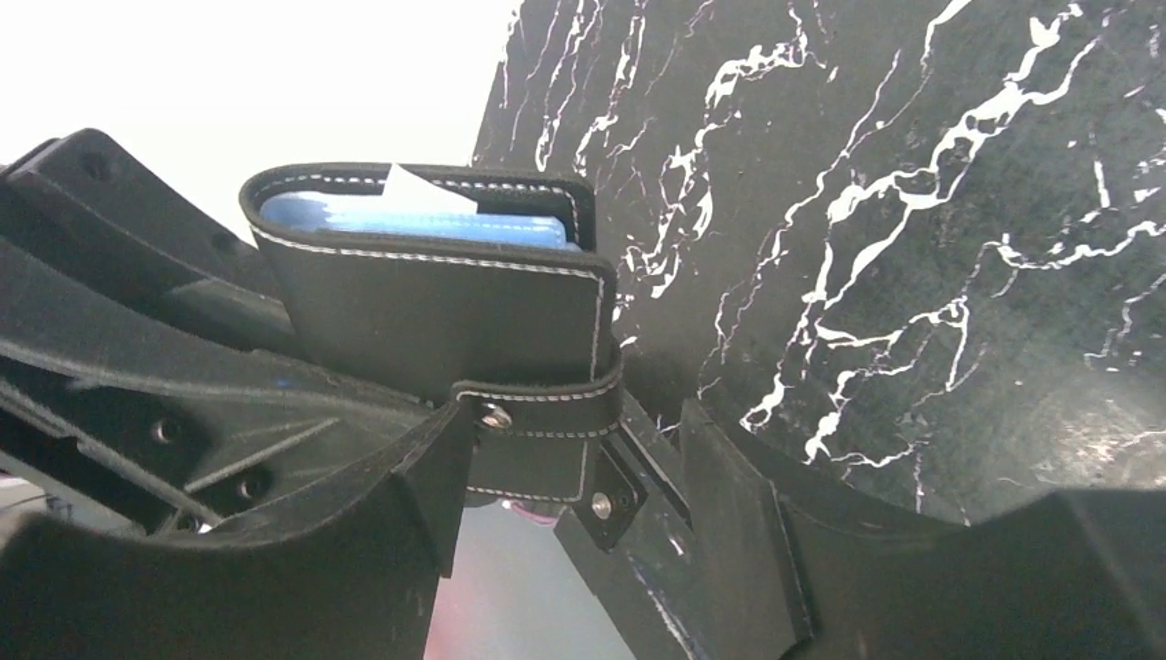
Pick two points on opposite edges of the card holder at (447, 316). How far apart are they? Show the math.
True size ≈ 7.3 cm
Edges: (293, 325), (612, 339)
Apparent size = sqrt((612 - 293)^2 + (339 - 325)^2) = 319 px
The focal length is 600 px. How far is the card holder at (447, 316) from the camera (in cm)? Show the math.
Distance from the camera = focal length * true size / apparent size = 600 * 7.3 / 319 = 13.7 cm
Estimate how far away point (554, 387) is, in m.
0.140
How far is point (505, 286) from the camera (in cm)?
11.8
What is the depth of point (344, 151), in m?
0.568
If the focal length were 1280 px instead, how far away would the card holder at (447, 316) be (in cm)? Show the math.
Distance from the camera = focal length * true size / apparent size = 1280 * 7.3 / 319 = 29.3 cm
